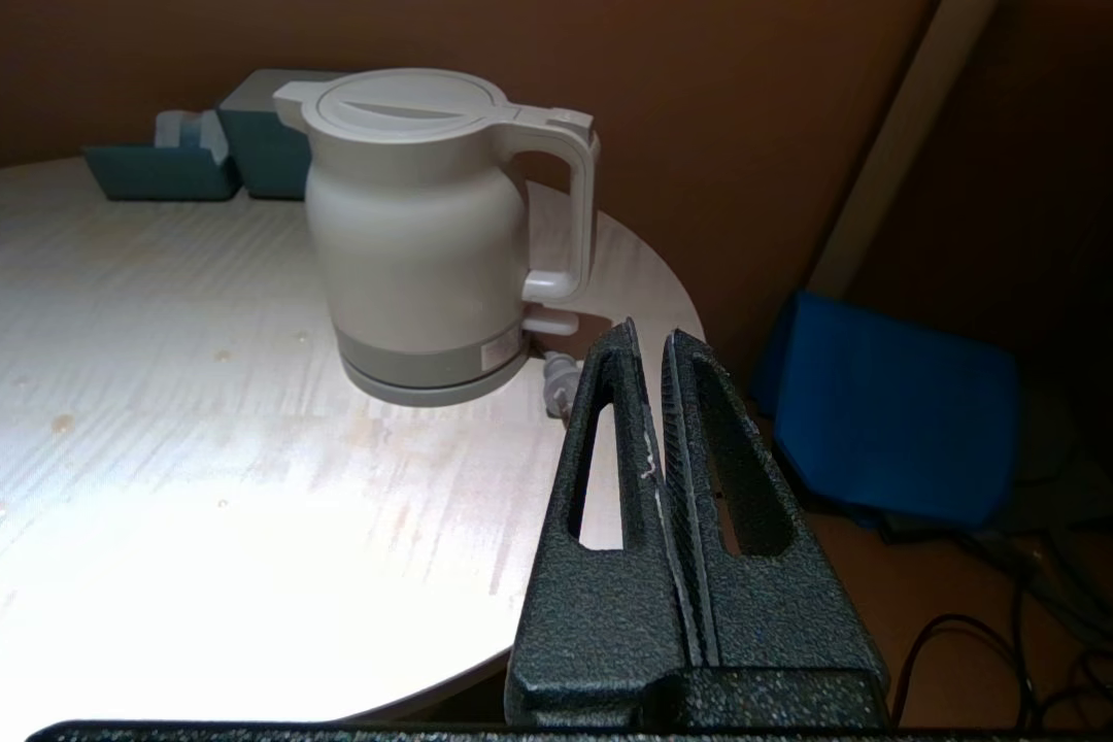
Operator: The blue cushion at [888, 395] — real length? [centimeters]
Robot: Approx. 31.4 centimeters
